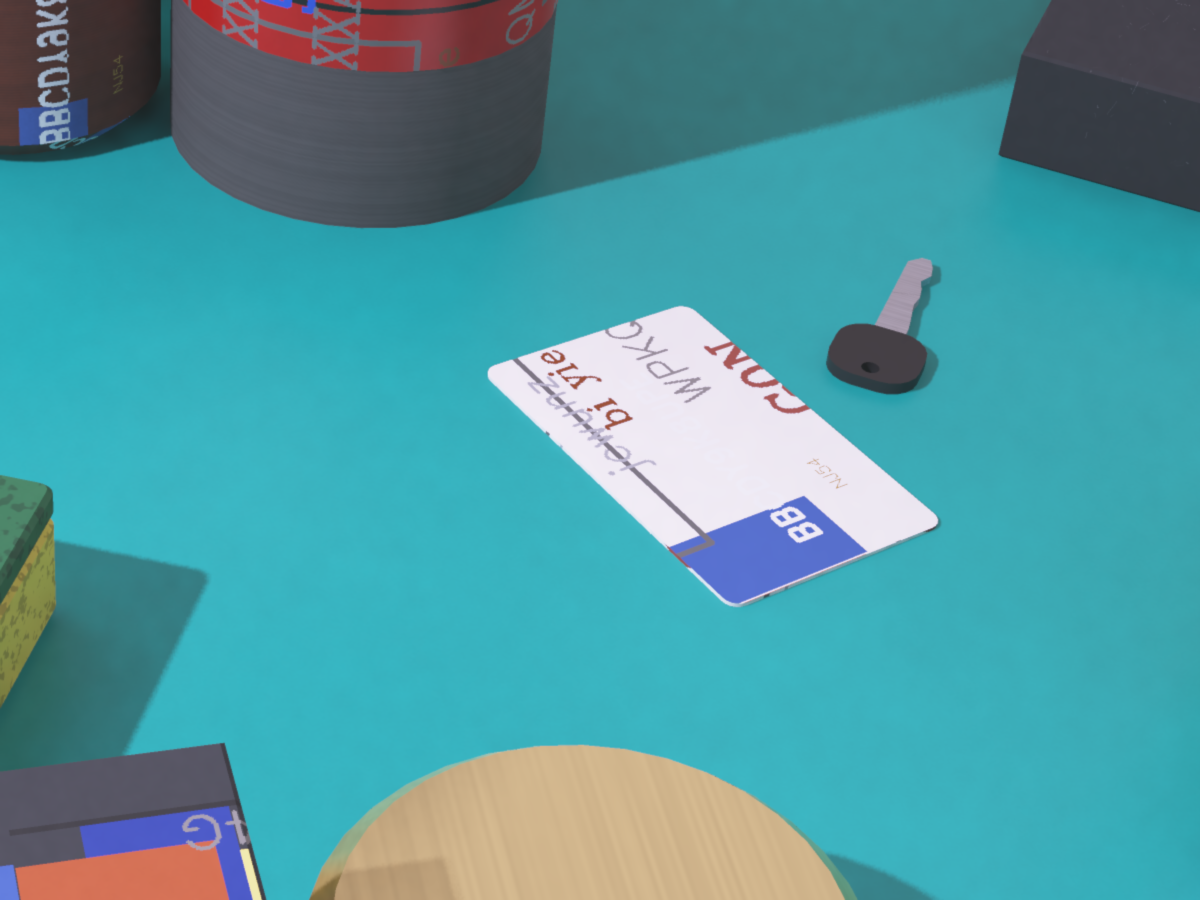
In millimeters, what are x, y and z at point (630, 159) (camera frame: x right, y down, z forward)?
(7, -69, 619)

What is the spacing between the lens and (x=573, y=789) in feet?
1.311

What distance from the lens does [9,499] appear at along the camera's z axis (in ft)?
1.476

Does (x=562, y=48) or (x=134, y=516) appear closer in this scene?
(x=134, y=516)

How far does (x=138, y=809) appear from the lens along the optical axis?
1.126 feet

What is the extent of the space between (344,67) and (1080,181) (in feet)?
0.619

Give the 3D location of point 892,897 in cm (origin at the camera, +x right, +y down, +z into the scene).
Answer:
(4.9, 7.5, 43.7)

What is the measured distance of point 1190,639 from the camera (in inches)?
19.66

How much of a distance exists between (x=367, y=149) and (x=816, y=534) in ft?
0.453

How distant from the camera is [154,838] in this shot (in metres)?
0.340

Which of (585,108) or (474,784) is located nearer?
(474,784)

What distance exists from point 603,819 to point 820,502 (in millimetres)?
140

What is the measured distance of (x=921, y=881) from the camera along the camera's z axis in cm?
44.1

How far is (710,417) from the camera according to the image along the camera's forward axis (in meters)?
0.539

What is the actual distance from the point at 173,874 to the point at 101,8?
28.9 cm

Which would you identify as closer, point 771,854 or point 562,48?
point 771,854

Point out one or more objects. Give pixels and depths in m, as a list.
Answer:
- key (885, 341): 0.564 m

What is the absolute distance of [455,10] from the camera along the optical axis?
55.6 centimetres
